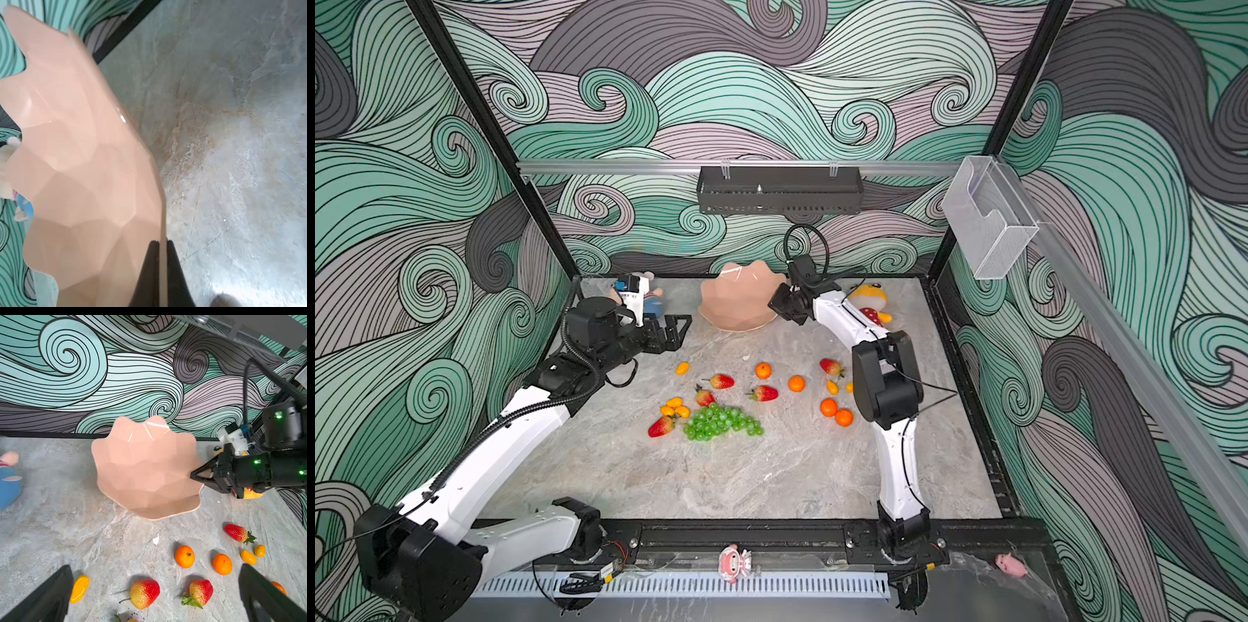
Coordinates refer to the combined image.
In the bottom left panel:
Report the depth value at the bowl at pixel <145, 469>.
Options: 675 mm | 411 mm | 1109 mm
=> 411 mm
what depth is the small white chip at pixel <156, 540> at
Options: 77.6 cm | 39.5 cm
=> 39.5 cm
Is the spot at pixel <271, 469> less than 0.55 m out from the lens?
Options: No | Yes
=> Yes
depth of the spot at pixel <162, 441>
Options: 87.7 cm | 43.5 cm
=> 43.5 cm
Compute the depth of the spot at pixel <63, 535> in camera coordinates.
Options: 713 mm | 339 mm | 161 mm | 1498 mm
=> 339 mm
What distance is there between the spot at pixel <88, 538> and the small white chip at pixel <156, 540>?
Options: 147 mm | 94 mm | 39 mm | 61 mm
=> 147 mm
